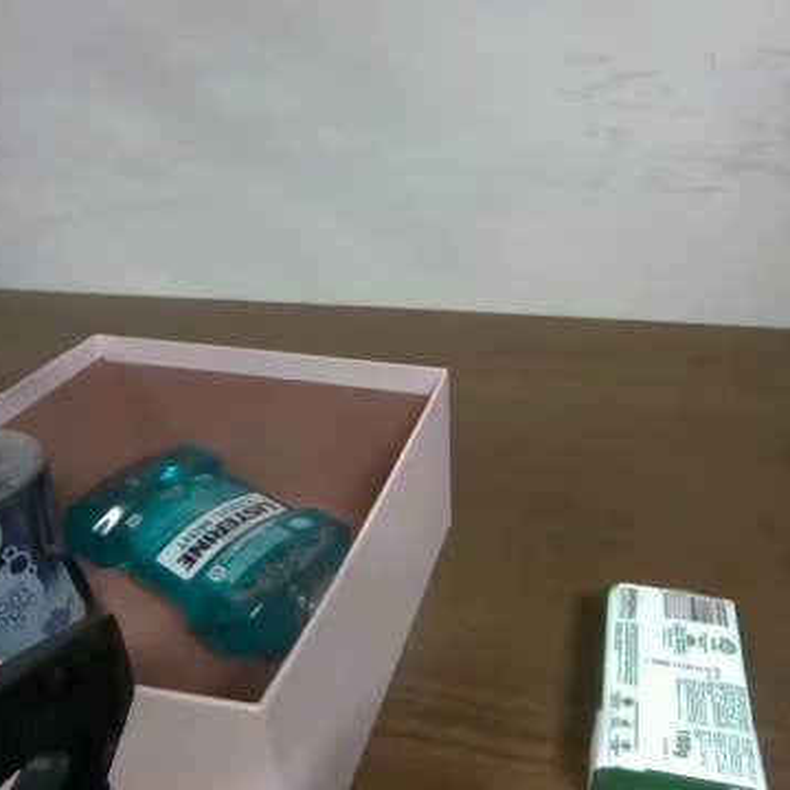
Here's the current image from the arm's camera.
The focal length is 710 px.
State whether the blue Listerine mouthwash bottle at pixel (240,556) appears left or right of the gripper.
a: left
b: right
a: left
From the tips of the fingers, how far forward along the approach axis is the blue Listerine mouthwash bottle at pixel (240,556)?
a: 34 cm
b: 18 cm
c: 9 cm
d: 64 cm
b: 18 cm
